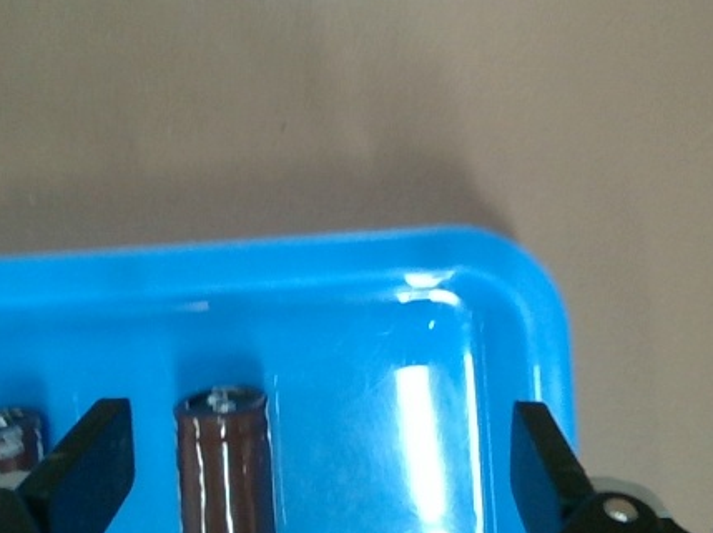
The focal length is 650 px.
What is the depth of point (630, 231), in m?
0.229
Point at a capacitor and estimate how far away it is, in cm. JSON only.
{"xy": [223, 484], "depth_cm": 19.1}
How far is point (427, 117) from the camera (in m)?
0.225
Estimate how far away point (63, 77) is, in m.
0.220
